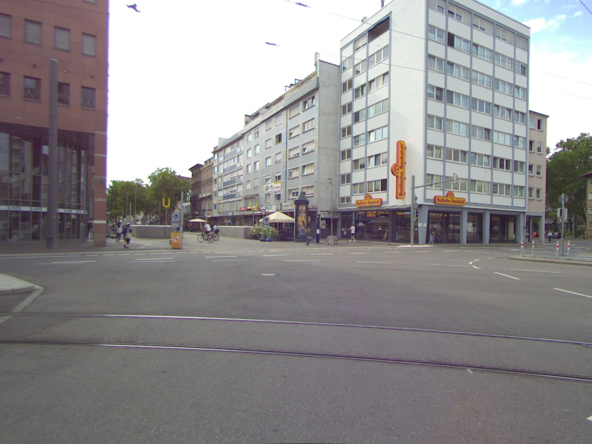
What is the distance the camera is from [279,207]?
172 feet

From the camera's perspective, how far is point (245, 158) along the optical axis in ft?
224

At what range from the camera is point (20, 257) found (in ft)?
46.3

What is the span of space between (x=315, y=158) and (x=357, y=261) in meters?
34.3

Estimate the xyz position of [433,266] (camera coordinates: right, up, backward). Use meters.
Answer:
(4.46, -1.40, -11.69)

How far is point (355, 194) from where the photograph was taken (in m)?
43.8

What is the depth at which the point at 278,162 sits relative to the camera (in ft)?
182

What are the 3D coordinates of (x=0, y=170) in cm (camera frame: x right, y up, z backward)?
(-1896, 316, -2405)

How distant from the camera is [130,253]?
53.9 ft

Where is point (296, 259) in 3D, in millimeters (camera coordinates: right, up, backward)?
(12, -1351, -13627)

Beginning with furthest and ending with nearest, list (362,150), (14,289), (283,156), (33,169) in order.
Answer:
(283,156)
(362,150)
(33,169)
(14,289)

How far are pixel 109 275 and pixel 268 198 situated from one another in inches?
1930

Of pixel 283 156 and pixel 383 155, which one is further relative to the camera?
pixel 283 156

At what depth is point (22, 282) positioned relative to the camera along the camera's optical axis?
8023 mm

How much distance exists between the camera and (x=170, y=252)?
17.3m

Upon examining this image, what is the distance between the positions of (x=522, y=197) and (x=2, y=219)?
165 feet

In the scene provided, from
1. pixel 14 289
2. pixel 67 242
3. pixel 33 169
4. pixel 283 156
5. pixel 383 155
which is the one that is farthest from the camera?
pixel 283 156

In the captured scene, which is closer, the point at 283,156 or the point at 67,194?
the point at 67,194

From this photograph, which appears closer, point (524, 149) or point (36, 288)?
point (36, 288)

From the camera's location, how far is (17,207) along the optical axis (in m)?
22.9

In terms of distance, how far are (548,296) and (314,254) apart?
10236 mm

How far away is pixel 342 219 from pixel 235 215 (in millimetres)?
31308

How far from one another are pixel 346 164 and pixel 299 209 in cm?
1010
